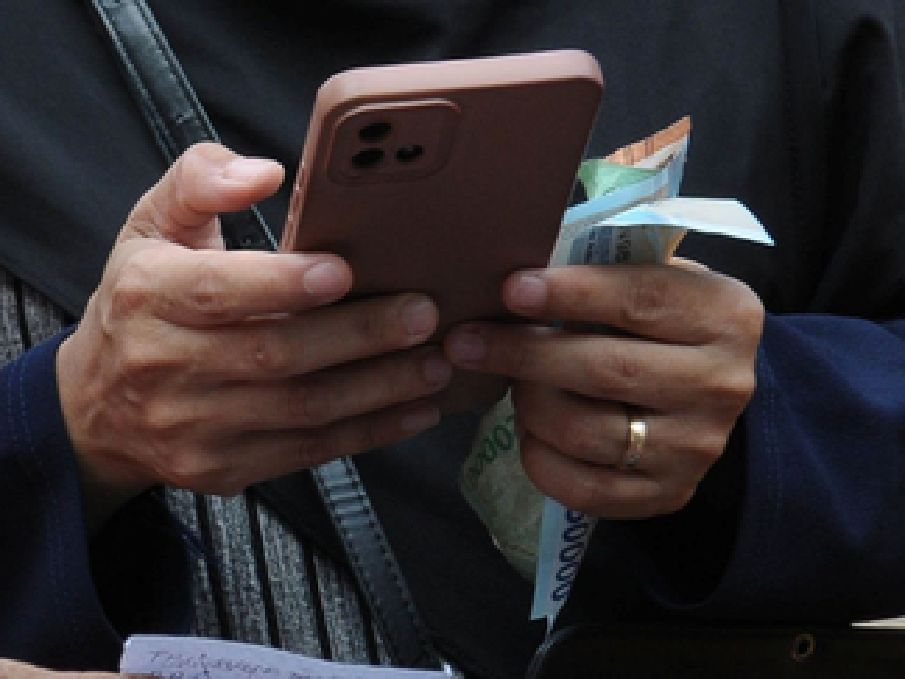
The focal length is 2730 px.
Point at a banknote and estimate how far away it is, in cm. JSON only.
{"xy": [587, 238], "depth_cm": 70.3}
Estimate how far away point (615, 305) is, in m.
0.704
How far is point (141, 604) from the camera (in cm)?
78.6
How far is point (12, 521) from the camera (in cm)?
76.9
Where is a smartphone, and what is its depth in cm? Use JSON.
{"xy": [445, 174], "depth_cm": 66.8}
